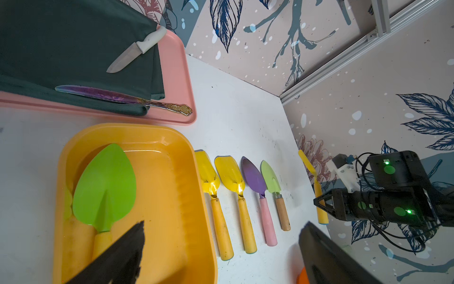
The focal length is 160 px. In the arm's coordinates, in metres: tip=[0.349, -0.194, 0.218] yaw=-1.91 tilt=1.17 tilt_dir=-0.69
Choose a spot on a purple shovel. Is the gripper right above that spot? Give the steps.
Purple shovel: pixel (253, 175)
Going straight down, the gripper lands at: (135, 240)
Gap right in the image ≈ 0.238 m
Gap up in the image ≈ 0.138 m
Image right, in the arm's axes = (cos(yaw), sin(yaw)) = (cos(-1.91), sin(-1.91)) = (-0.333, -0.943)
Image up, in the arm's axes = (-sin(yaw), cos(yaw)) = (0.943, -0.333)
Move = gap right × image right + gap up × image up = 0.238 × (-0.333, -0.943) + 0.138 × (0.943, -0.333) = (0.051, -0.270) m
Target = tip + move = (0.349, -0.194) + (0.051, -0.270) = (0.400, -0.464) m
Length of the move = √(0.051² + (-0.270)²) = 0.275 m
Lined up (within 0.02 m)? 0.275 ≥ 0.02, so no
